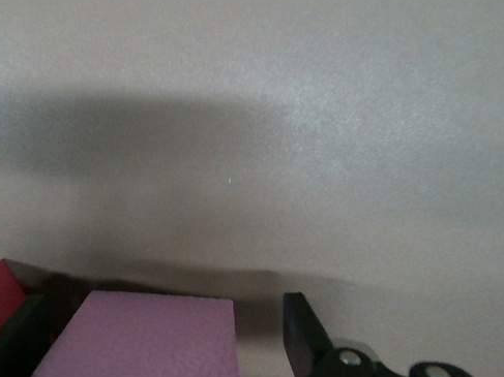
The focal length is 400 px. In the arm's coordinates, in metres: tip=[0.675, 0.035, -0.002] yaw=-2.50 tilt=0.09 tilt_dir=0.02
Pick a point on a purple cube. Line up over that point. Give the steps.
Purple cube: at (140, 353)
Going straight down, the gripper lands at: (166, 298)
Error right in the picture ≈ -0.004 m
Error up in the picture ≈ -0.002 m
Picture right, in the arm's axes = (cos(yaw), sin(yaw)) = (cos(-2.50), sin(-2.50)) = (-0.801, -0.598)
Picture up, in the arm's axes = (-sin(yaw), cos(yaw)) = (0.598, -0.801)
Move = error right * picture right + error up * picture up = -0.004 * (-0.801, -0.598) + (-0.002) * (0.598, -0.801) = (0.002, 0.004) m
Target = tip + move = (0.675, 0.035) + (0.002, 0.004) = (0.677, 0.039) m
Distance to move = sqrt(0.002^2 + 0.004^2) = 0.004 m
Already lined up (within 0.02 m)? 0.004 < 0.02, so yes
